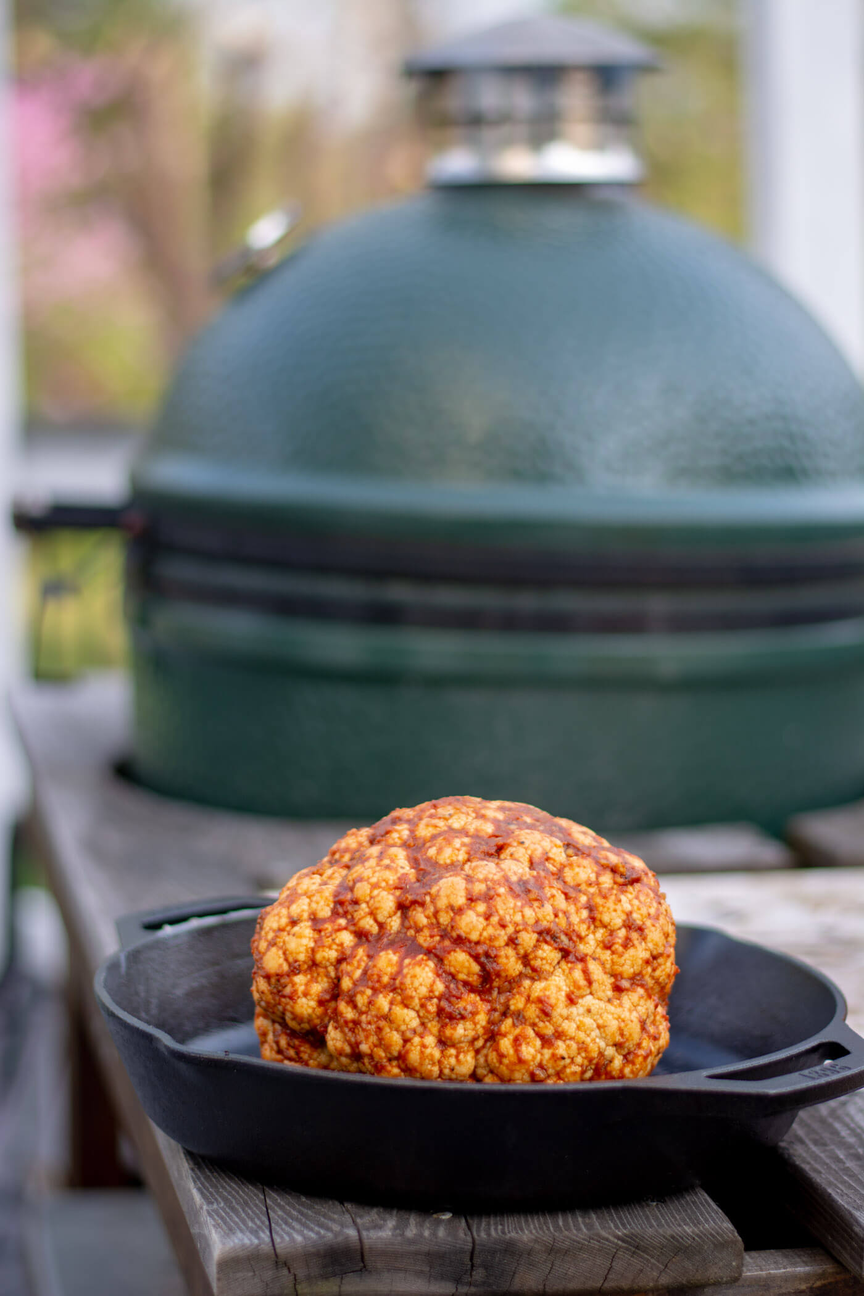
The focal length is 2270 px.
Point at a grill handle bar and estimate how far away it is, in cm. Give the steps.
Location: (74, 516)
Edge pixels: (12, 515), (142, 519)
Size in the image = √((142 − 12)² + (519 − 515)²) = 130 px
True size ≈ 8.8 cm
Distance from the camera = focal length × true size / size in the image = 2270 × 8.8 / 130 = 153.7 cm
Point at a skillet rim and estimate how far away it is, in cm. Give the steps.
Location: (503, 1086)
Edge pixels: (103, 1008), (855, 1034)
Size in the image = √((855 − 103)² + (1034 − 1008)²) = 752 px
True size ≈ 29.2 cm
Distance from the camera = focal length × true size / size in the image = 2270 × 29.2 / 752 = 88.1 cm
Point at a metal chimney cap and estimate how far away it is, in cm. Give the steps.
Location: (537, 48)
Edge pixels: (404, 63), (648, 45)
Size in the image = √((648 − 404)² + (63 − 45)²) = 245 px
True size ≈ 16.0 cm
Distance from the camera = focal length × true size / size in the image = 2270 × 16.0 / 245 = 148.2 cm
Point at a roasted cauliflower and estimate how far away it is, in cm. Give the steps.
Location: (466, 953)
Edge pixels: (253, 953), (672, 949)
Size in the image = √((672 − 253)² + (953 − 949)²) = 419 px
True size ≈ 17.0 cm
Distance from the camera = focal length × true size / size in the image = 2270 × 17.0 / 419 = 92.1 cm
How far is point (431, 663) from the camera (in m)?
1.37
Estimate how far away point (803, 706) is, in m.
1.43
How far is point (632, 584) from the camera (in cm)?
136.6
